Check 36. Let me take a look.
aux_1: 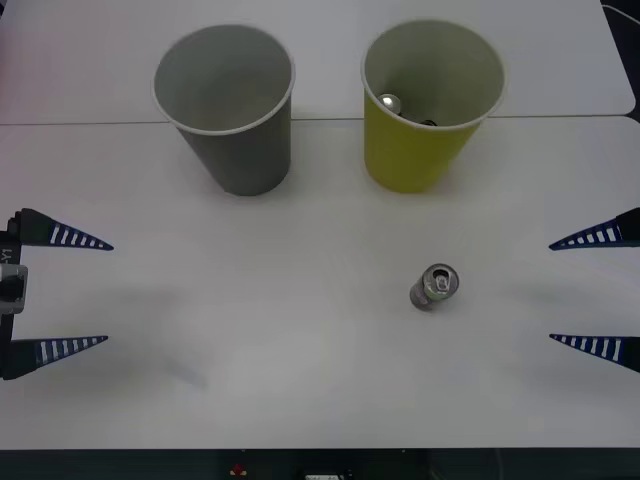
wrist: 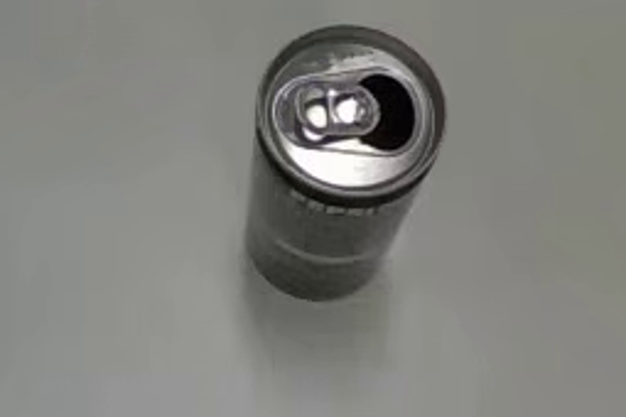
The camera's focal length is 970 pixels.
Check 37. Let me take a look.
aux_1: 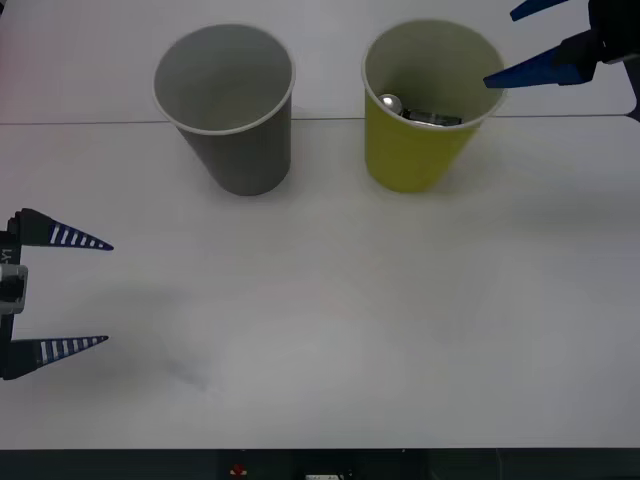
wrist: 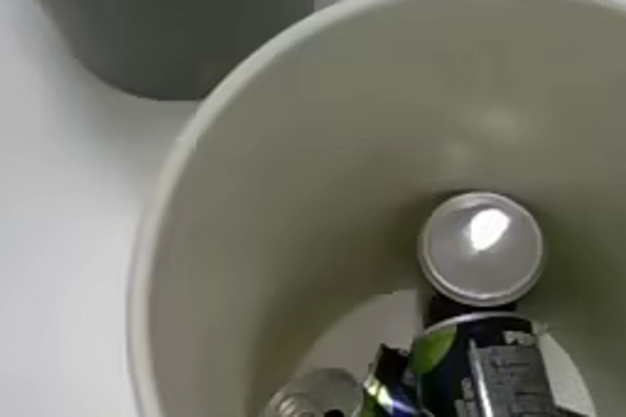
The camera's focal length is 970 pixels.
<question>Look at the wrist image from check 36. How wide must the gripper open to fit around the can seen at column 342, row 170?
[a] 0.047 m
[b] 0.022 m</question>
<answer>a</answer>
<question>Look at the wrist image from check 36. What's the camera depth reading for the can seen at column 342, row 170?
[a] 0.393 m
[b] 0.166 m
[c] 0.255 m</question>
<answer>c</answer>
